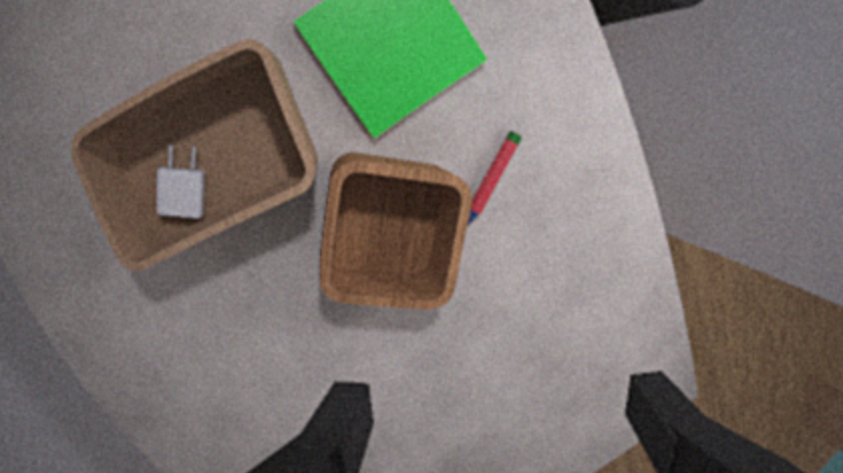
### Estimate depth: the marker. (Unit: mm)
355 millimetres

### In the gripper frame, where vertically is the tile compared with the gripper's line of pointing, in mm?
148 millimetres up

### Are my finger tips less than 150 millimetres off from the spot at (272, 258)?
No

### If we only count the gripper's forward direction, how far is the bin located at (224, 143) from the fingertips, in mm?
186 millimetres

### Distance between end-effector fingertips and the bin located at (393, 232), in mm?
237 millimetres

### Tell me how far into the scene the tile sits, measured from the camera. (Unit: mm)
311 millimetres

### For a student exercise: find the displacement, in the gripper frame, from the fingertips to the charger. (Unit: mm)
213 millimetres to the left, then 47 millimetres up, then 165 millimetres forward

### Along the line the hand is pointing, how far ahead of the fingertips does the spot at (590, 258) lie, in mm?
286 millimetres

